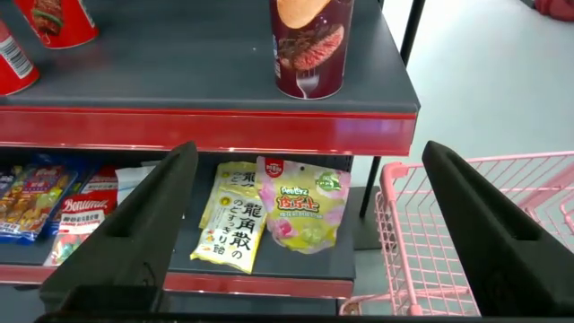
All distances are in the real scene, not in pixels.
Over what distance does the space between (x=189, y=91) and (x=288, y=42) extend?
0.356ft

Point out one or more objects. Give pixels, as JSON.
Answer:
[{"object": "pink cart", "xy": [484, 160]}]

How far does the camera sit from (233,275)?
58.4 cm

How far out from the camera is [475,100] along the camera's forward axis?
1977 mm

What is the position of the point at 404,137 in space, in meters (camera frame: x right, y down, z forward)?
(0.110, -0.022, 0.266)

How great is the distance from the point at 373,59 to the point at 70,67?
333mm

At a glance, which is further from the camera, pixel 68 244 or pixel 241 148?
pixel 68 244

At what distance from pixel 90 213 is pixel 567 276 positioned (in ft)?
2.501

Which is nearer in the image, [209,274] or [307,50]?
[307,50]

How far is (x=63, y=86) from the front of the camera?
0.968 feet

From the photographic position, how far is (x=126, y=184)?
0.679 m

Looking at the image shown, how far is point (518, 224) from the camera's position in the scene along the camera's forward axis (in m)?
0.082

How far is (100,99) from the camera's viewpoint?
0.275 meters

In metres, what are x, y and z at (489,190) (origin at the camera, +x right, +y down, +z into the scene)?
(0.065, 0.009, 0.092)

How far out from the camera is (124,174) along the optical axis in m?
0.690

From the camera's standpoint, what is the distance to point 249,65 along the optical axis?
12.39 inches

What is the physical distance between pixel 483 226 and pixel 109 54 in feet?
1.315
